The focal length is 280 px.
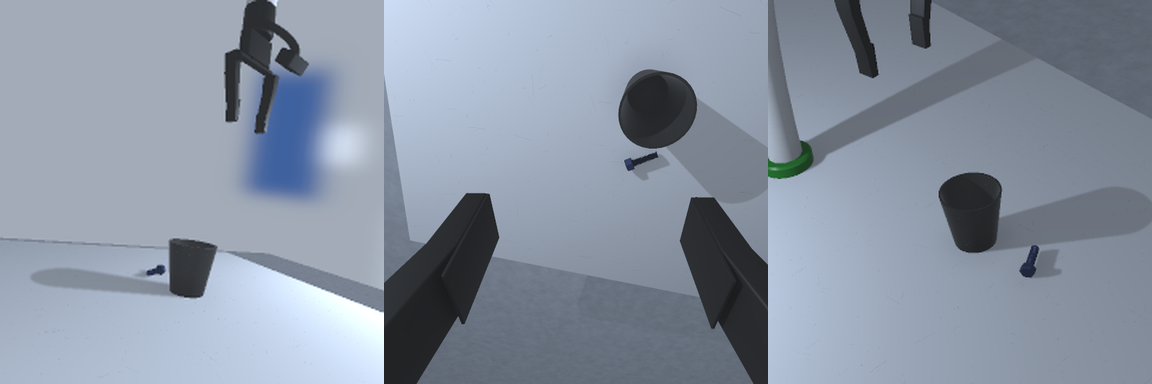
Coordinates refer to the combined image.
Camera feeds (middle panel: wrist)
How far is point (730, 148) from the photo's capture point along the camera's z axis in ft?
1.39

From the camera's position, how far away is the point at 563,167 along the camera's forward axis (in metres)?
0.47

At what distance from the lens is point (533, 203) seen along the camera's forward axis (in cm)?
51.4

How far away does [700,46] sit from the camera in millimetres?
352

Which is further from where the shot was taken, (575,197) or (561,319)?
(561,319)

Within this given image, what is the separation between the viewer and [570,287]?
70.87 inches

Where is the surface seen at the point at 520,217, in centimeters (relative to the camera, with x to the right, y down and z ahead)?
(-10.4, 4.7, 53.4)

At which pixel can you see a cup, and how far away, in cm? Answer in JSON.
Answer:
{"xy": [656, 109], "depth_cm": 39.7}

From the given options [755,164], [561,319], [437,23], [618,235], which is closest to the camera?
[437,23]

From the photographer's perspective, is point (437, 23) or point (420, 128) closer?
point (437, 23)

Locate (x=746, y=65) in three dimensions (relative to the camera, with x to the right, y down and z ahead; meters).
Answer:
(0.224, -0.165, 0.359)

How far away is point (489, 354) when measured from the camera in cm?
235.7

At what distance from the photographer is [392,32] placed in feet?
1.24

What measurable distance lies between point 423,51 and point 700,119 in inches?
15.46

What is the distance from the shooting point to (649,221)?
51.4 centimetres

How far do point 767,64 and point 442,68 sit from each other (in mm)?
434

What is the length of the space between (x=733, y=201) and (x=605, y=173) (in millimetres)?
229

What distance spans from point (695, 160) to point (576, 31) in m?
0.26

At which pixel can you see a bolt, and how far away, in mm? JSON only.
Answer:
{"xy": [639, 161], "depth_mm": 433}
